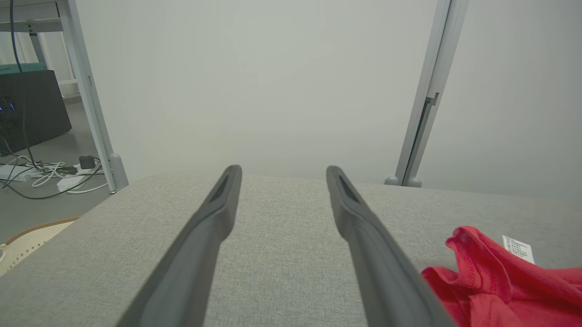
The distance between the lens and the surface at x=238, y=242 is 10.5 inches.
Depth comparison of the surface at x=328, y=287 and the surface at x=319, y=161: the farther is the surface at x=319, y=161.
Measured in 3D, the distance from the surface at x=233, y=174 to the surface at x=238, y=242 is 8.0 inches.
In camera coordinates, the surface at x=448, y=123 has a depth of 24.5 inches.
